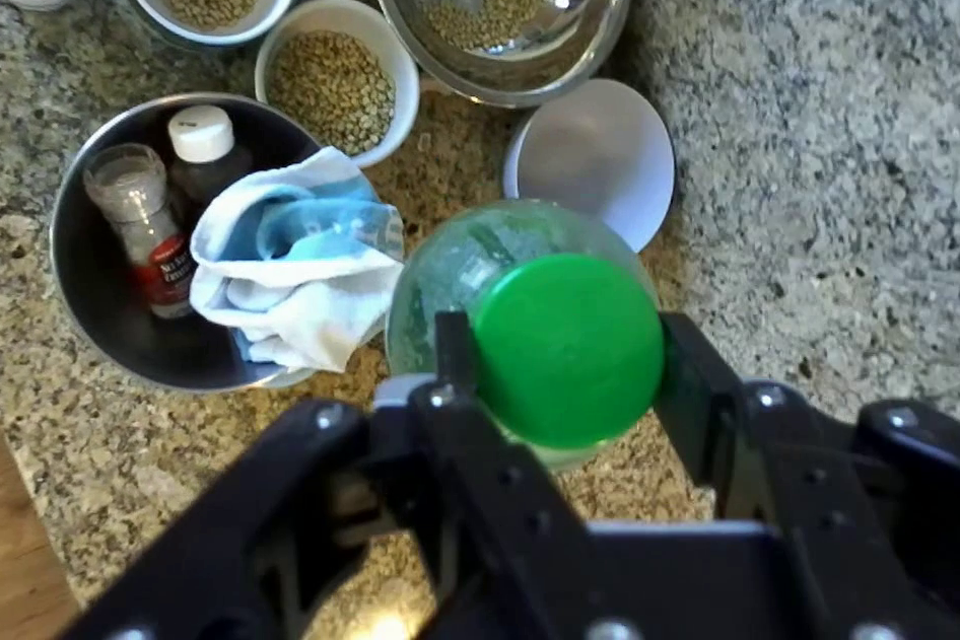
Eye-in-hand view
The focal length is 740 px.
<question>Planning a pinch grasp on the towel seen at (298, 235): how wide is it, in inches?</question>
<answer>5.4</answer>
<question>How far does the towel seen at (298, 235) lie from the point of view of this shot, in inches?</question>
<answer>19.7</answer>
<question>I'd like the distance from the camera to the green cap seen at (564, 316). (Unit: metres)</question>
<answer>0.154</answer>
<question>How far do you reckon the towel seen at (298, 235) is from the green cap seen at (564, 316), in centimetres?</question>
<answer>36.6</answer>
